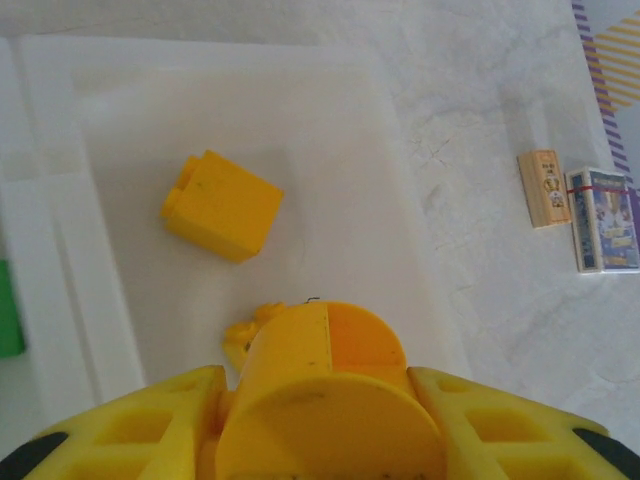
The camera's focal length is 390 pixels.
whether the spot at column 478, row 284 is farther from the viewer than the spot at column 244, row 416
A. Yes B. No
Answer:
A
How far is the spot at column 621, row 406 beyond the spot at column 221, row 58 as seen from the camera?
A. 196 millimetres B. 135 millimetres C. 287 millimetres
Answer:
A
Depth-wise, how much farther is the spot at column 304, row 97 than the yellow brick at column 325, row 390?
A. 47 millimetres B. 95 millimetres
Answer:
B
Please tell me the depth of the spot at column 367, row 451 as seen from the camera.
A. 64 millimetres B. 17 millimetres C. 41 millimetres D. 26 millimetres
Answer:
A
Camera distance of the spot at column 36, row 52?
A. 62 millimetres B. 24 millimetres C. 39 millimetres D. 100 millimetres
Answer:
D
Please give distance of the yellow brick at column 325, row 390 from the spot at column 367, row 451. No need to be exact.
Answer:
14 millimetres
